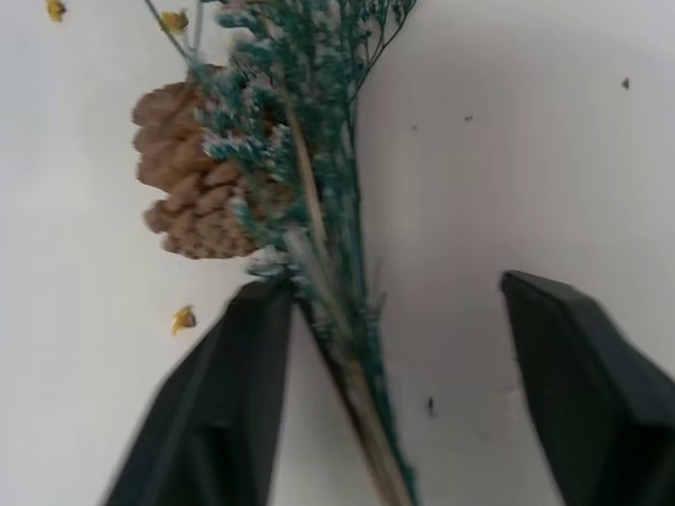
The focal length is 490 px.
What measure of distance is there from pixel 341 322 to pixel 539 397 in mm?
40

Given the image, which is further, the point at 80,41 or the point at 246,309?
the point at 80,41

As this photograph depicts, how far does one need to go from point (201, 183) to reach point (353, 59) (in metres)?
0.047

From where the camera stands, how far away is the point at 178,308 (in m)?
0.119

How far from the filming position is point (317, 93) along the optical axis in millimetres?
106

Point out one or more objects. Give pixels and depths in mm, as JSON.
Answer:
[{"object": "grey-green bouquet", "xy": [315, 136], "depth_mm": 104}]

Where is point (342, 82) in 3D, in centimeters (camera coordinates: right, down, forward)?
(0.1, -3.9, 10.9)

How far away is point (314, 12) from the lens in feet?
0.354

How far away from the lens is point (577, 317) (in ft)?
0.248

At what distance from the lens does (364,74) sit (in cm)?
12.5

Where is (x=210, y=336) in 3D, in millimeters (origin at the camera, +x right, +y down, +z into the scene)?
(-21, 14, 81)

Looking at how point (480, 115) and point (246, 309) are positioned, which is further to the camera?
point (480, 115)

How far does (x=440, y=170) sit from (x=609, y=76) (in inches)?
2.20

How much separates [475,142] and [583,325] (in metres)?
0.063

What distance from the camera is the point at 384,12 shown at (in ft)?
0.408

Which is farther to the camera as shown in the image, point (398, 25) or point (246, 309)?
point (398, 25)

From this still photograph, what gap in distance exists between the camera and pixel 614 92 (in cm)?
12.8

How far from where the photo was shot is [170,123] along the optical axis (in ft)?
0.341
